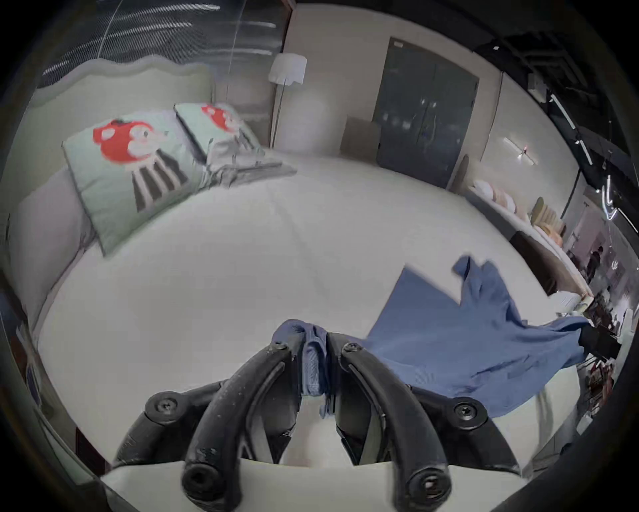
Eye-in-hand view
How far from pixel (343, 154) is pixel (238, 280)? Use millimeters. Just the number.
1828
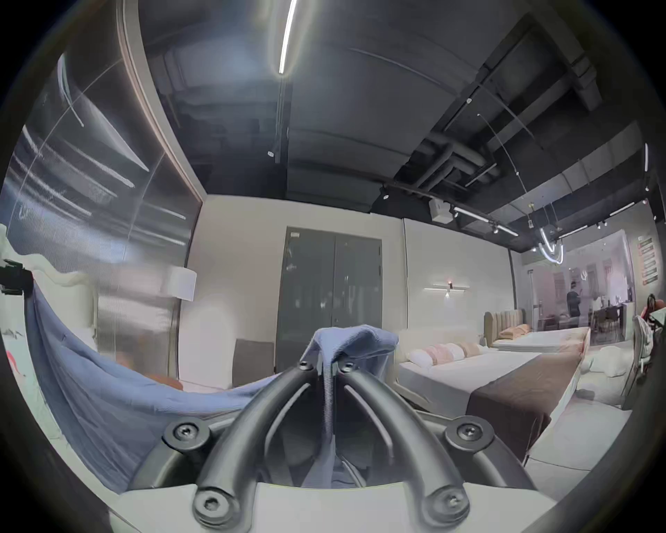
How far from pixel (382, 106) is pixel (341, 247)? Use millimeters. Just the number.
1921
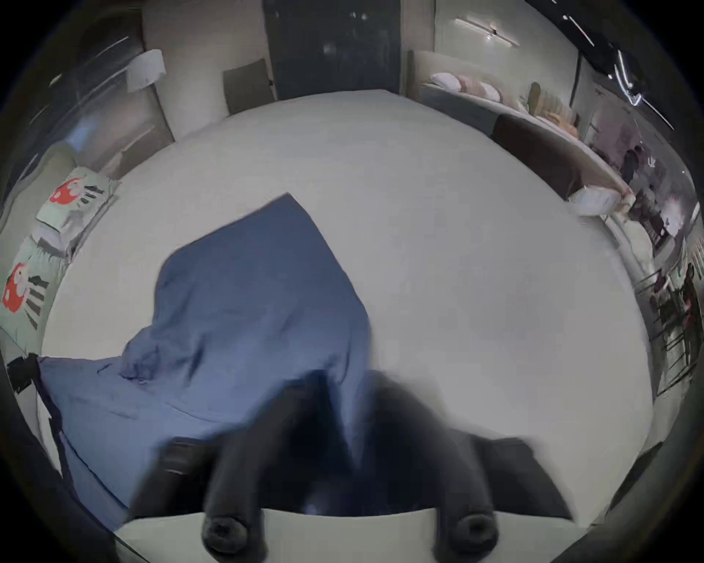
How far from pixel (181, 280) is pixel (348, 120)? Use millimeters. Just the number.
469
